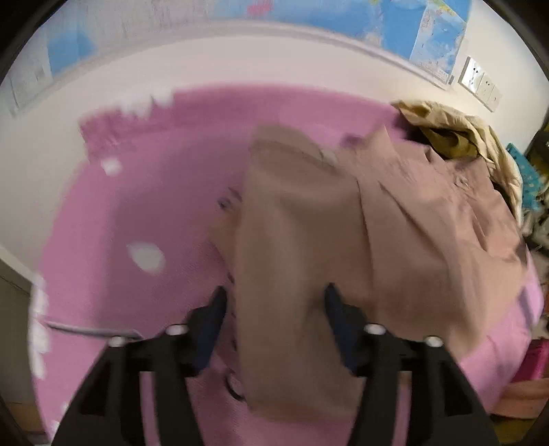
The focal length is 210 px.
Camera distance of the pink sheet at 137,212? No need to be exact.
About 16 centimetres
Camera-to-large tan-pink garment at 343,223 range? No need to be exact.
About 14 centimetres
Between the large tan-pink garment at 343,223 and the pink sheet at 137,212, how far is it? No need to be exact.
About 18 centimetres
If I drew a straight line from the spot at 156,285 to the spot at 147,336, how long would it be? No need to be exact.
About 4 centimetres
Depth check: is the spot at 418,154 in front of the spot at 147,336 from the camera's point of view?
No
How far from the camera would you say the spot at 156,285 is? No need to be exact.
About 13 centimetres
